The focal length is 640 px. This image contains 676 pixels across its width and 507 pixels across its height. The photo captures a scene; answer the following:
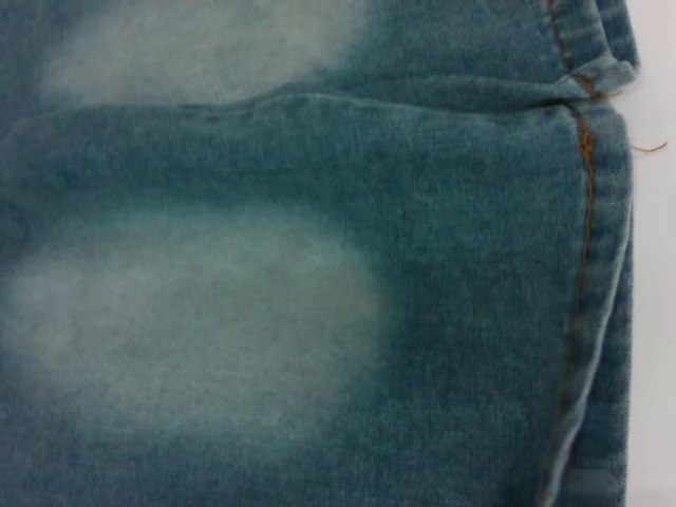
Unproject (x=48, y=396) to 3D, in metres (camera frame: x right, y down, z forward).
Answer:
(-0.125, 0.060, 0.272)

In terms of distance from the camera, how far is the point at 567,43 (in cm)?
24.2

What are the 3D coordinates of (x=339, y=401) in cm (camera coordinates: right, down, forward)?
(-0.2, 5.3, 23.0)

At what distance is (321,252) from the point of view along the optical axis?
24.9 cm

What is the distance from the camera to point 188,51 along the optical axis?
0.307 meters

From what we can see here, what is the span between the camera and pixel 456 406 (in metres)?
0.216

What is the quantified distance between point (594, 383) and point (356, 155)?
11.6 centimetres

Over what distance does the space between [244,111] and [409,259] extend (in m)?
0.093

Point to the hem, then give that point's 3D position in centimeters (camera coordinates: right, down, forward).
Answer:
[586, 265], at (8.1, 0.4, 21.6)

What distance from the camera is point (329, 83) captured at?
0.903 feet

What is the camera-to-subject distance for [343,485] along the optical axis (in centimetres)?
22.1

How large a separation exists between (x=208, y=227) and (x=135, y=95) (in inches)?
3.45

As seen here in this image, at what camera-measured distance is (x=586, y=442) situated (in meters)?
0.203

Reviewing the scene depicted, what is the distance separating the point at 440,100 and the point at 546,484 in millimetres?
141

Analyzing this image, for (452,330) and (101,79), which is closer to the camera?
(452,330)

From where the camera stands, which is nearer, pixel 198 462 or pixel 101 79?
pixel 198 462

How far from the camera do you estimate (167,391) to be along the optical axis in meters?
0.254
